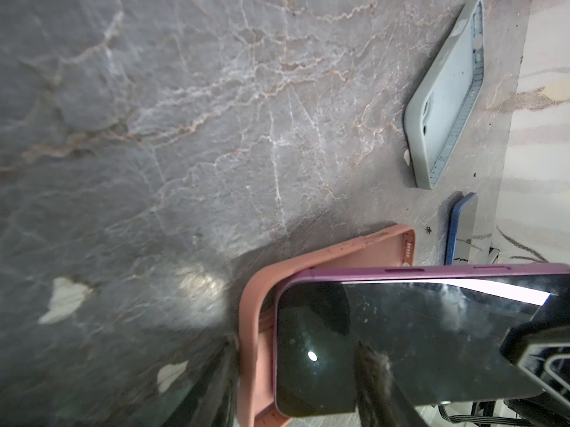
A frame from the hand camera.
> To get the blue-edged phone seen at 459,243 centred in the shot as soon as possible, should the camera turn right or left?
Right.
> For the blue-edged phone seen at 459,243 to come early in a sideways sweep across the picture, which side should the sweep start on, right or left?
Right.
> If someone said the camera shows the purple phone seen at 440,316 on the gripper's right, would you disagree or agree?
Agree.
